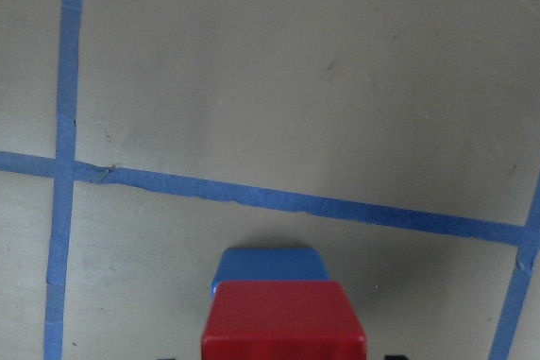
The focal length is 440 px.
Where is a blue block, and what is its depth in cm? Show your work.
Pixel: (241, 264)
Edges: (217, 273), (320, 258)
Apparent span = √((320 − 217)² + (273 − 258)²) = 104 px
True span ≈ 5.1 cm
Depth = focal length × true span / apparent span = 440 × 5.1 / 104 = 21.6 cm
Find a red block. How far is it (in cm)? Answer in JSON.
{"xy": [285, 342], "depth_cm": 13.0}
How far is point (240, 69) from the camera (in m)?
0.208
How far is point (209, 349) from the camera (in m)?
0.130
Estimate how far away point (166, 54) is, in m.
0.208
